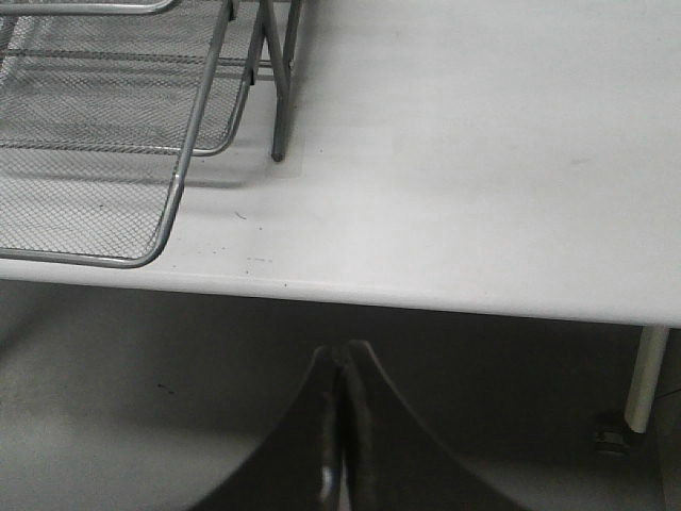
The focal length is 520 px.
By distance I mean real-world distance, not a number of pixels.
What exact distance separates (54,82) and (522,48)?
1.415ft

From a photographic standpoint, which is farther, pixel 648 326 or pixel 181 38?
pixel 181 38

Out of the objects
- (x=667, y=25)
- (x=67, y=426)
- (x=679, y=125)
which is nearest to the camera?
(x=679, y=125)

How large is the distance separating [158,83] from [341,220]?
21.7 centimetres

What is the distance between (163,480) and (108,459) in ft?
0.422

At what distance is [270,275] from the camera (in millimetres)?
401

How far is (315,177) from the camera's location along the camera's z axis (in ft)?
1.426

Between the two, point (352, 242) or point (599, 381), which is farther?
point (599, 381)

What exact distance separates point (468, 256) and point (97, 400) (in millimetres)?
1006

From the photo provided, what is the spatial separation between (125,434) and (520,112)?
3.312 feet

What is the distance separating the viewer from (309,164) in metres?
0.440

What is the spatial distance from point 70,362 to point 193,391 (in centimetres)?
29.5

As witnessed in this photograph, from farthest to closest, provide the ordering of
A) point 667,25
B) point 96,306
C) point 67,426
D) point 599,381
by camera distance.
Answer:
point 96,306 > point 67,426 > point 599,381 > point 667,25

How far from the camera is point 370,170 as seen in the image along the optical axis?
0.433 meters

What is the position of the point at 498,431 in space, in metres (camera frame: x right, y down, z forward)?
(0.308, 0.359, 1.006)

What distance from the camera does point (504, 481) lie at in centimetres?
96.9

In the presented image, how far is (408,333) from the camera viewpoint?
43.07 inches

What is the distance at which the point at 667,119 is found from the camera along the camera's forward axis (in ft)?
1.417

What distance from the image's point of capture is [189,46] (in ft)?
1.607

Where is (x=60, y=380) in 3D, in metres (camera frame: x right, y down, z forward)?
(-0.605, 0.300, 1.155)

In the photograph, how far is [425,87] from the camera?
1.526 feet

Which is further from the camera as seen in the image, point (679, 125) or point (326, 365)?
point (679, 125)

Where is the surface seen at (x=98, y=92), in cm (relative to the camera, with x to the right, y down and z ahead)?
(-21.7, -13.7, 48.1)
